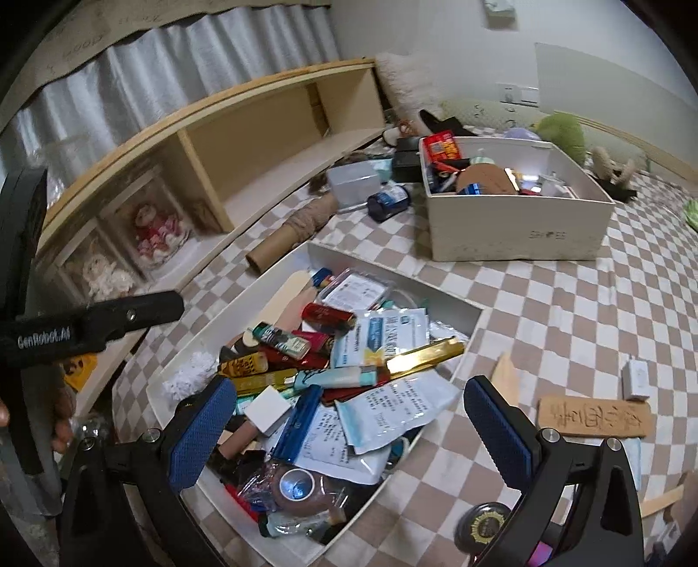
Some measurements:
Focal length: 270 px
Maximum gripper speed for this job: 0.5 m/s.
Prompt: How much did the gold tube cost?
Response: Can't tell from the photo.

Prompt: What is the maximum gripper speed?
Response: The maximum gripper speed is 0.5 m/s.

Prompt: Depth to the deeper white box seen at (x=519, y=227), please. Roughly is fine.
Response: 314 millimetres.

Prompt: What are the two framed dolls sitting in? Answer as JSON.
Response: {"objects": "two framed dolls", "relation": "in", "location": "wooden shelf unit on the left"}

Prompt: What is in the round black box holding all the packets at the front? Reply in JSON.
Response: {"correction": "The box is white and four-sided, not round and black", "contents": "packets, tubes and other small items"}

